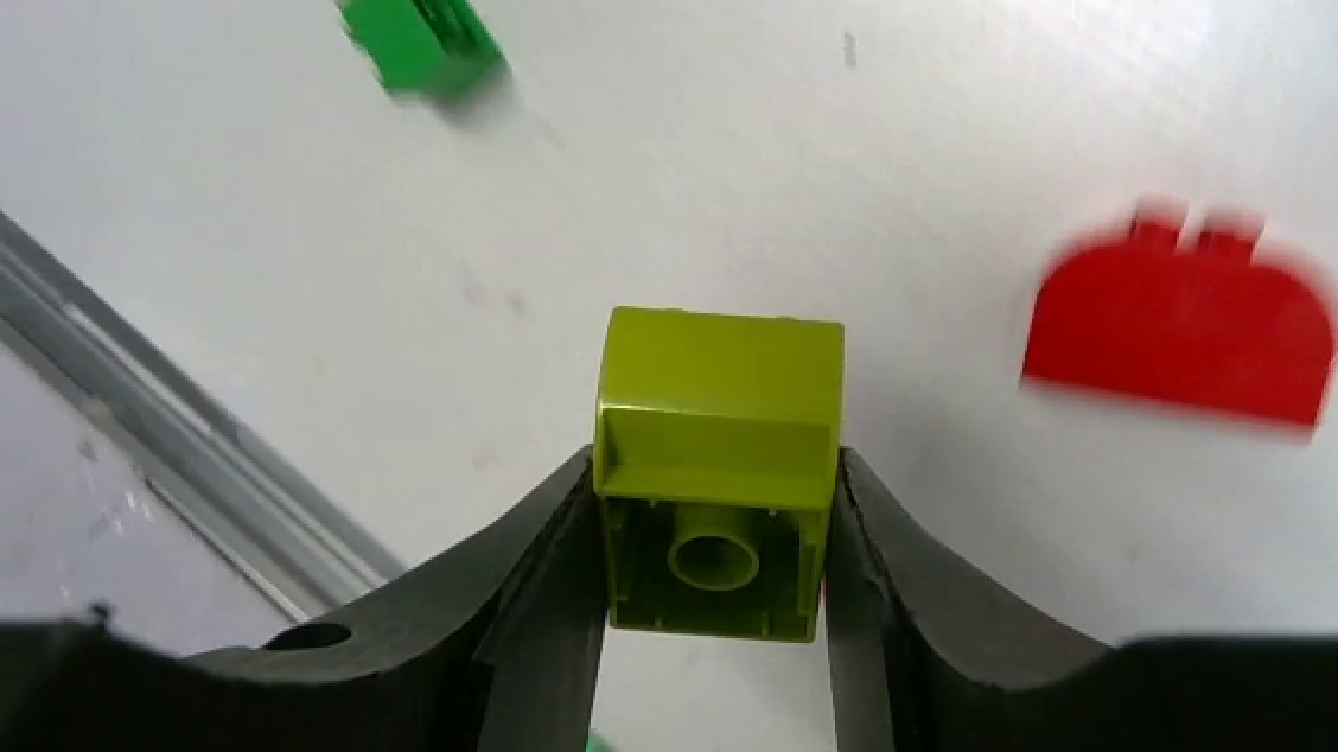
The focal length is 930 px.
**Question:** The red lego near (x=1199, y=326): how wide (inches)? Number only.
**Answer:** 2.4

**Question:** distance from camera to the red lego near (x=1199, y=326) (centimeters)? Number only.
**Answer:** 20.3

